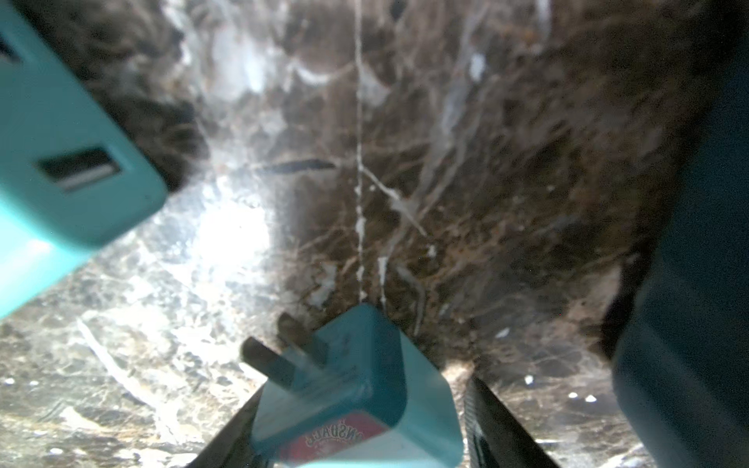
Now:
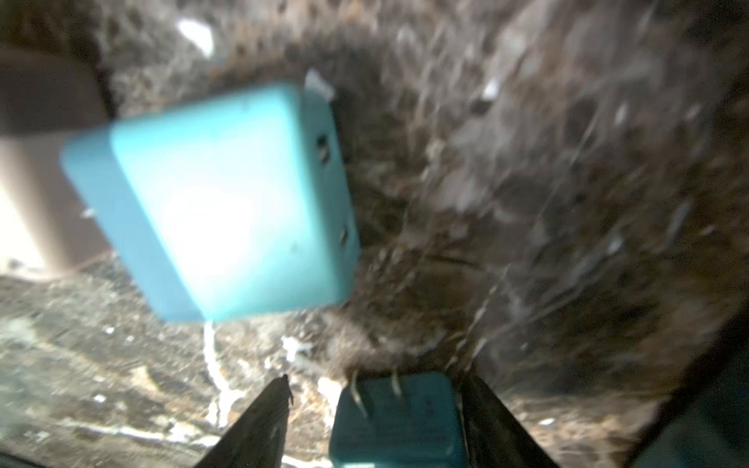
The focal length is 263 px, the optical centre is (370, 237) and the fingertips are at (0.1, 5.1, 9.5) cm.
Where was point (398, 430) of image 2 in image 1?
[313, 386]
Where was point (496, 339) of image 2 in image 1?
[396, 252]
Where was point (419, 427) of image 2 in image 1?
[333, 374]
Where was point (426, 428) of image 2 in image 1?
[339, 373]
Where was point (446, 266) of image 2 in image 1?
[287, 177]
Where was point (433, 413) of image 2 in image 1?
[348, 352]
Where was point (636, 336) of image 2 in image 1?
[560, 190]
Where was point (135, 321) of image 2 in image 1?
[24, 363]
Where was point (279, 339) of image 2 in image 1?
[171, 334]
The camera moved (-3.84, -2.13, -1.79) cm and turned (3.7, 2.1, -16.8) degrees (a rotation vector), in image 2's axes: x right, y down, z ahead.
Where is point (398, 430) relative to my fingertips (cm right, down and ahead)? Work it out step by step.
Same point in image 1: (313, 386)
Lens distortion: small
Without the rotation = (313, 386) rotated by (-3.7, -2.1, 16.8) degrees = (255, 385)
Parallax in x = 255 - 398 = -143 px
Pixels from centre = 255 - 370 = -115 px
Depth = (focal length * move right - pixels from centre * move ahead) / parallax = (263 * (-3.84) - (-115) * (-1.79)) / (-143) = (-1009.92 - 205.85) / (-143) = -1215.77 / (-143) = 8.5 cm
Right of the camera ~ 0.9 cm
Down from the camera ~ 5.8 cm
From the fingertips = (right, down, depth) - fingertips = (0.9, 5.8, 8.5) - (0.1, 5.1, 9.5) = (0.8, 0.7, -1.0) cm
If I closed now, would that point be between the fingertips? yes
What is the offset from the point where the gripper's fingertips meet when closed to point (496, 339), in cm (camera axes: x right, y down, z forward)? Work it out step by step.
Same point in image 1: (396, 252)
Lens distortion: small
Without the rotation = (396, 252) rotated by (-3.7, -2.1, 16.8) degrees = (379, 274)
Parallax in x = 379 - 496 = -117 px
Pixels from centre = 379 - 370 = 9 px
Depth = (focal length * move right - pixels from centre * move ahead) / parallax = (263 * (-3.84) - 9 * (-1.79)) / (-117) = (-1009.92 - (-16.11)) / (-117) = -993.81 / (-117) = 8.5 cm
Right of the camera ~ 4.1 cm
Down from the camera ~ 3.0 cm
From the fingertips = (right, down, depth) - fingertips = (4.1, 3.0, 8.5) - (0.1, 5.1, 9.5) = (4.0, -2.1, -1.0) cm
If I closed now, would that point be between the fingertips? no
